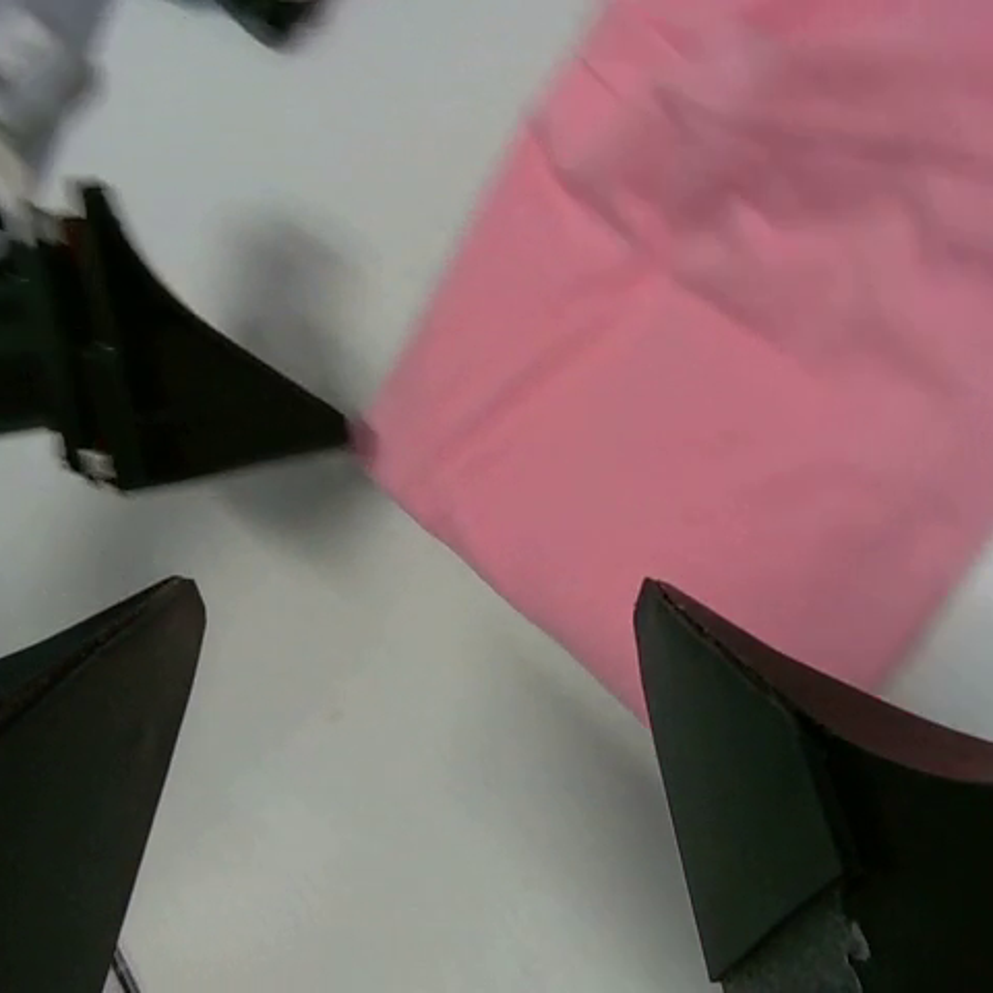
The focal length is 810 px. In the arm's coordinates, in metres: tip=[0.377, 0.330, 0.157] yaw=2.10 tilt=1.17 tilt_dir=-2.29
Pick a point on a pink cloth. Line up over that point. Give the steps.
Pink cloth: pixel (770, 321)
Going straight down, the gripper lands at: (696, 620)
Gap right in the image ~ 0.030 m
Gap up in the image ~ 0.093 m
Image right, in the arm's axes = (cos(yaw), sin(yaw)) = (cos(2.10), sin(2.10)) = (-0.505, 0.863)
Image up, in the arm's axes = (-sin(yaw), cos(yaw)) = (-0.863, -0.505)
Move = gap right * image right + gap up * image up = 0.030 * (-0.505, 0.863) + 0.093 * (-0.863, -0.505) = (-0.095, -0.021) m
Target = tip + move = (0.377, 0.330) + (-0.095, -0.021) = (0.282, 0.309) m
Distance to move = sqrt((-0.095)**2 + (-0.021)**2) = 0.097 m
Lined up before the move (within 0.02 m)? 0.097 >= 0.02, so no
